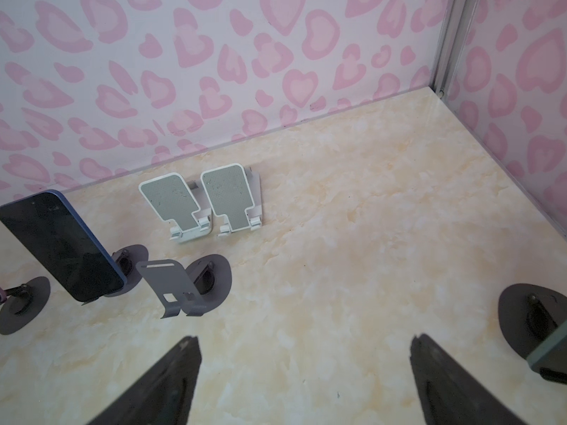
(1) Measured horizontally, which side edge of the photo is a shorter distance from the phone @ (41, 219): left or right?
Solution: left
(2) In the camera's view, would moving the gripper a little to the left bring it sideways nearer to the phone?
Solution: yes
